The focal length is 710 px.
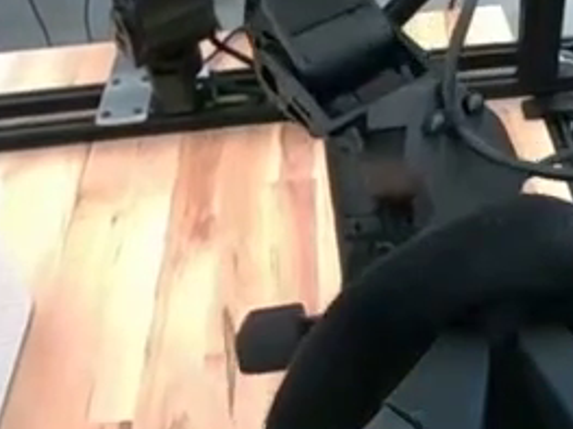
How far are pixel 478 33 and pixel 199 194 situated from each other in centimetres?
35.7

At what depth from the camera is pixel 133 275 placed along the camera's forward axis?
0.627m

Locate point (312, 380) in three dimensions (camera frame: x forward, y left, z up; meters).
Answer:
(0.112, -0.004, -0.026)

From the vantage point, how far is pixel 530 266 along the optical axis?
10.0cm

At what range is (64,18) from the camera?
2453mm

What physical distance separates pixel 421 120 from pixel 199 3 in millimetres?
374

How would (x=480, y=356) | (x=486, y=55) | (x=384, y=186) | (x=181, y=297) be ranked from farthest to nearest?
(x=486, y=55) > (x=181, y=297) > (x=384, y=186) > (x=480, y=356)

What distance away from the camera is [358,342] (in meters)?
0.107

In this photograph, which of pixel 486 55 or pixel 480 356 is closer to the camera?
pixel 480 356

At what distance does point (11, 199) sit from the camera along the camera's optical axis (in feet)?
2.370

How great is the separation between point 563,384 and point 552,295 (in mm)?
26

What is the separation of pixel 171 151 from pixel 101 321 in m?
0.203

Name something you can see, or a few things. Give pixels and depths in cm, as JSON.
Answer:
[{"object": "black garment", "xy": [486, 275], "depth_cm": 10.0}]

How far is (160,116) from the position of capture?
0.745m

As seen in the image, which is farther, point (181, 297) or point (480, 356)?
point (181, 297)

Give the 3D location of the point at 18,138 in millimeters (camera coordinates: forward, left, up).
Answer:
(776, 260, 76)

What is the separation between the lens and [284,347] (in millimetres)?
410

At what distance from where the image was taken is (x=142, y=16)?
0.637 metres
